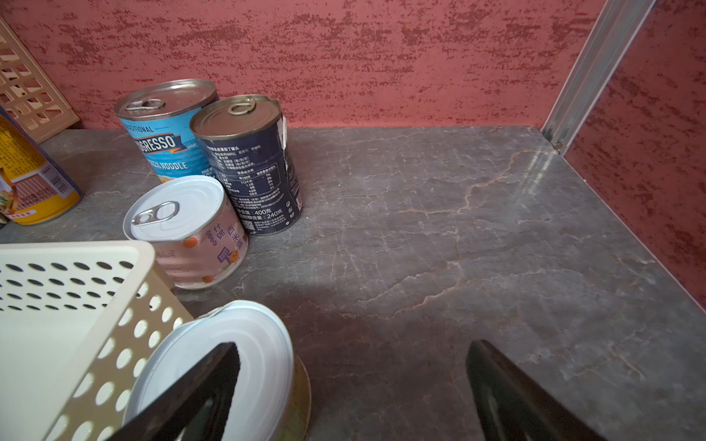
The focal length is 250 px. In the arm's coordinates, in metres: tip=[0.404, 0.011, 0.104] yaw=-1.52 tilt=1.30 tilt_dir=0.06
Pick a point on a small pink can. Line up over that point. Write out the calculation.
Small pink can: at (182, 216)
Spot straight below the gripper: (357, 417)
Offset right in the picture ≈ -0.134 m
Offset up in the picture ≈ 0.108 m
Picture right, in the arm's axes = (cos(yaw), sin(yaw)) = (cos(-1.52), sin(-1.52)) = (0.051, -0.999)
Picture up, in the arm's axes = (-sin(yaw), cos(yaw)) = (0.999, 0.051)
Move = offset right × picture right + offset up × picture up = -0.134 × (0.051, -0.999) + 0.108 × (0.999, 0.051) = (0.101, 0.139) m
New position = tip + move = (0.404, 0.011) + (0.101, 0.139) = (0.505, 0.150) m
Length of the move = √(0.101² + 0.139²) = 0.172 m
Lined up to begin with (within 0.02 m)? 0.172 ≥ 0.02, so no
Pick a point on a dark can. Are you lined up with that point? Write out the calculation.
Dark can: at (239, 127)
Spot straight below the gripper: (357, 417)
Offset right in the picture ≈ -0.086 m
Offset up in the picture ≈ 0.150 m
Picture right, in the arm's axes = (cos(yaw), sin(yaw)) = (cos(-1.52), sin(-1.52)) = (0.051, -0.999)
Picture up, in the arm's axes = (-sin(yaw), cos(yaw)) = (0.999, 0.051)
Move = offset right × picture right + offset up × picture up = -0.086 × (0.051, -0.999) + 0.150 × (0.999, 0.051) = (0.145, 0.094) m
New position = tip + move = (0.404, 0.011) + (0.145, 0.094) = (0.549, 0.105) m
Length of the move = √(0.145² + 0.094²) = 0.173 m
Lined up (within 0.02 m)? 0.173 ≥ 0.02, so no
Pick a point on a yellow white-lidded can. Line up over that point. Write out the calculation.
Yellow white-lidded can: at (270, 405)
Spot straight below the gripper: (357, 417)
Offset right in the picture ≈ -0.037 m
Offset up in the picture ≈ -0.007 m (measured parallel to the ground, though from here the point appears above the landing spot)
Picture right, in the arm's axes = (cos(yaw), sin(yaw)) = (cos(-1.52), sin(-1.52)) = (0.051, -0.999)
Picture up, in the arm's axes = (-sin(yaw), cos(yaw)) = (0.999, 0.051)
Move = offset right × picture right + offset up × picture up = -0.037 × (0.051, -0.999) + (-0.007) × (0.999, 0.051) = (-0.009, 0.037) m
New position = tip + move = (0.404, 0.011) + (-0.009, 0.037) = (0.395, 0.048) m
Length of the move = √((-0.009)² + 0.037²) = 0.038 m
Lined up to begin with (within 0.02 m)? 0.038 ≥ 0.02, so no
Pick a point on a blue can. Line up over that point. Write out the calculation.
Blue can: at (155, 112)
Spot straight below the gripper: (357, 417)
Offset right in the picture ≈ -0.166 m
Offset up in the picture ≈ 0.177 m
Picture right, in the arm's axes = (cos(yaw), sin(yaw)) = (cos(-1.52), sin(-1.52)) = (0.051, -0.999)
Picture up, in the arm's axes = (-sin(yaw), cos(yaw)) = (0.999, 0.051)
Move = offset right × picture right + offset up × picture up = -0.166 × (0.051, -0.999) + 0.177 × (0.999, 0.051) = (0.168, 0.175) m
New position = tip + move = (0.404, 0.011) + (0.168, 0.175) = (0.572, 0.186) m
Length of the move = √(0.168² + 0.175²) = 0.243 m
Lined up to begin with (within 0.02 m)? 0.243 ≥ 0.02, so no
